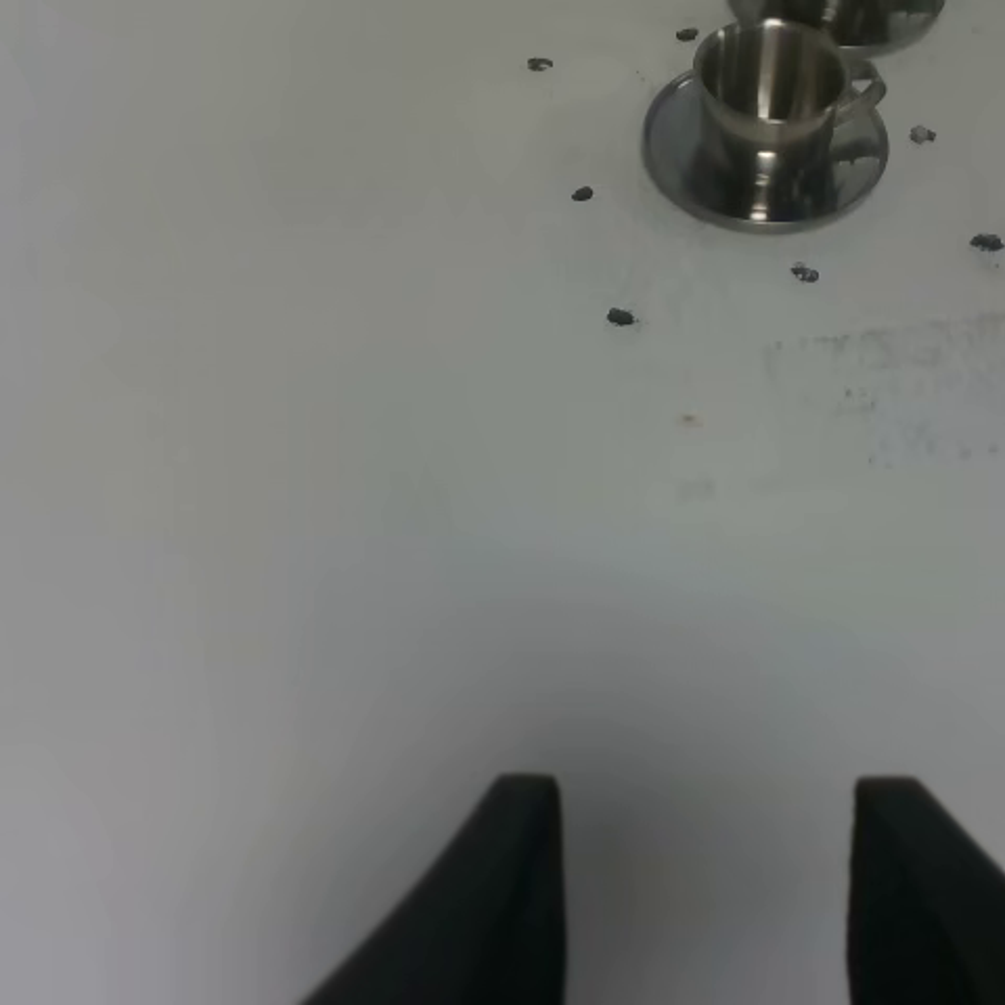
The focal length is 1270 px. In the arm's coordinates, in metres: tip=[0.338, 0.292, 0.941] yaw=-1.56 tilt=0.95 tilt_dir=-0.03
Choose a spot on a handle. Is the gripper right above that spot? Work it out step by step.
Handle: pixel (859, 103)
Spot straight below the gripper: below the picture
Error right in the picture: about 0.078 m
Error up in the picture: about 0.339 m
Picture right, in the arm's axes = (cos(yaw), sin(yaw)) = (cos(-1.56), sin(-1.56)) = (0.011, -1.000)
Picture up, in the arm's axes = (-sin(yaw), cos(yaw)) = (1.000, 0.011)
Move = error right * picture right + error up * picture up = 0.078 * (0.011, -1.000) + 0.339 * (1.000, 0.011) = (0.340, -0.074) m
Goal = tip + move = (0.338, 0.292) + (0.340, -0.074) = (0.678, 0.218) m
Length of the move = sqrt(0.340^2 + (-0.074)^2) = 0.348 m
Lined up (within 0.02 m)? 0.348 >= 0.02, so no
